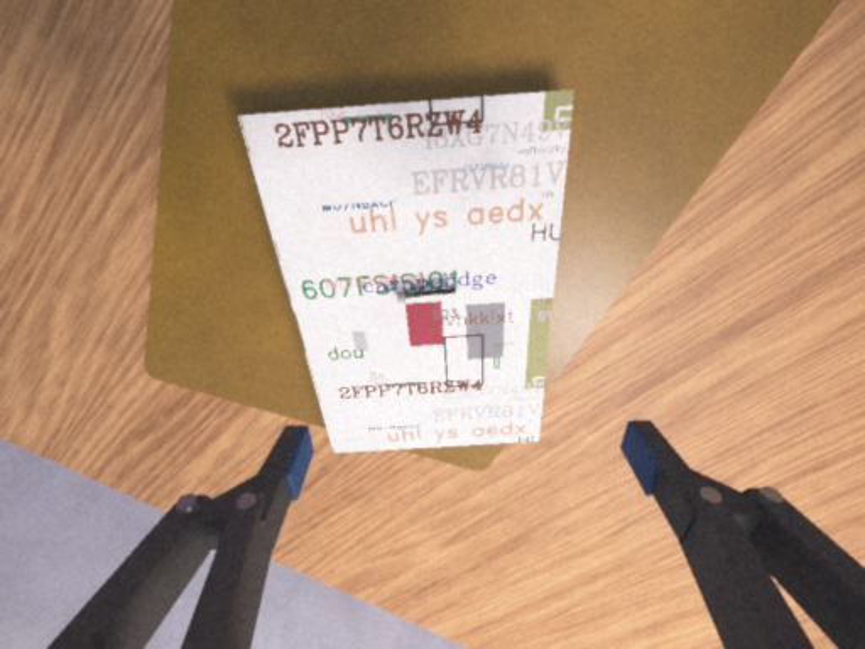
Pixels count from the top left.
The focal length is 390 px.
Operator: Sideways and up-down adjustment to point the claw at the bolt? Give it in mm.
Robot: Left: 16 mm / up: 9 mm
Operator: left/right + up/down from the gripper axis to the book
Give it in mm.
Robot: Left: 17 mm / up: 40 mm
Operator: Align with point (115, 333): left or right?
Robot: Left
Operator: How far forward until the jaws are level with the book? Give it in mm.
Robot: 94 mm
